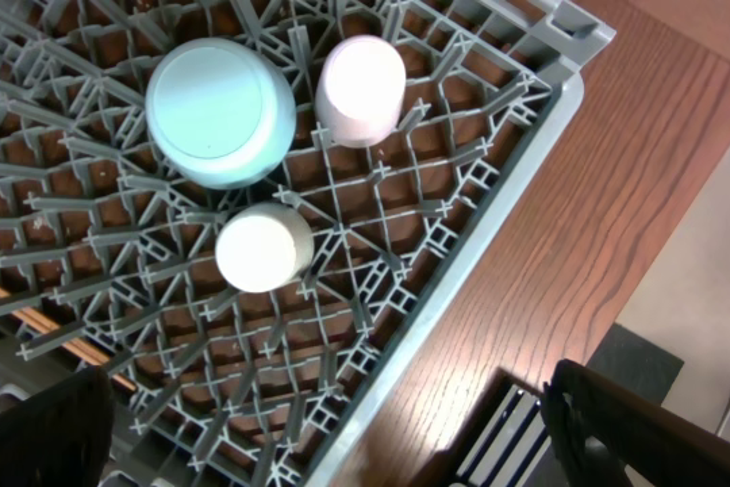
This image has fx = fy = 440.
Q1. right or left: which way should the chopstick seen at (x=38, y=322) be moved, in this photo, to come into line with the gripper?
A1. right

Q2. State whether the light-blue bowl seen at (x=219, y=94) lies to the right or left of the chopstick seen at (x=38, y=322) as seen in the image.
A2. right

Q3. Which way, up or down in the image, would the chopstick seen at (x=38, y=322) have to slide to end up at the light-blue bowl seen at (x=219, y=94)?
A3. up

